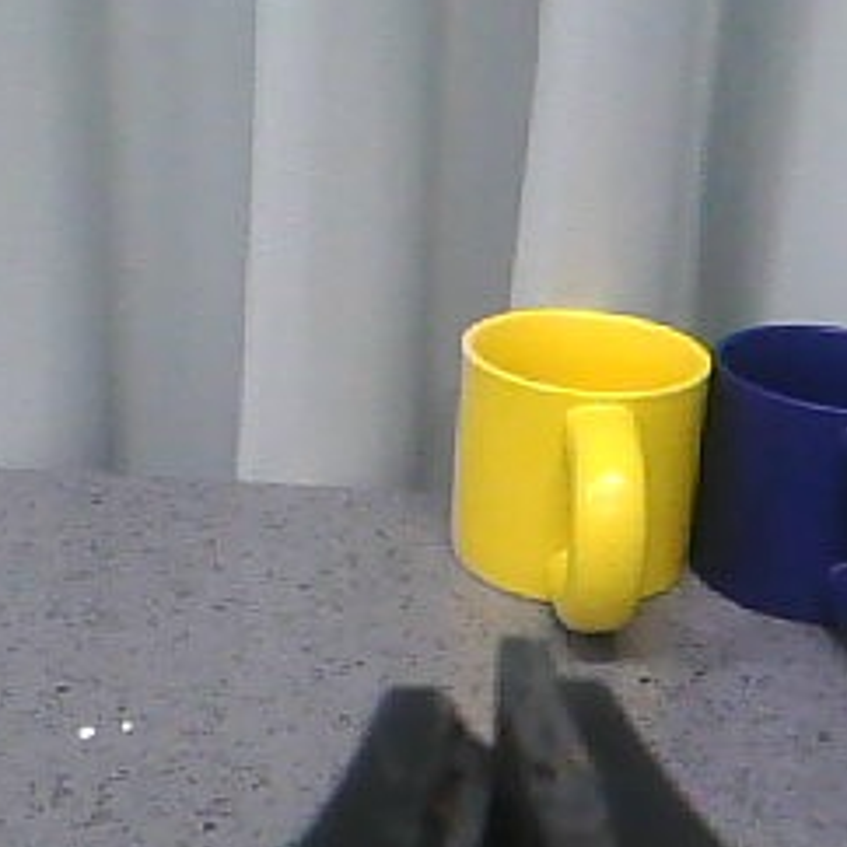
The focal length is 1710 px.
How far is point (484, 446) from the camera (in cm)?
60.4
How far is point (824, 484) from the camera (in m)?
0.579
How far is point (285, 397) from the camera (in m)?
0.672
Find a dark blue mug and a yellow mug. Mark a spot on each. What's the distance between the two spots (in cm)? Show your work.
Dark blue mug: pixel (827, 439), depth: about 57.2 cm
Yellow mug: pixel (579, 397), depth: about 57.2 cm
Offset in the image plane: about 8.4 cm
Depth offset = 57.2 - 57.2 = 0.0 cm
Distance = sqrt(offset in the image plane^2 + depth offset^2) = sqrt(8.4^2 + 0.0^2) = 8.4 cm
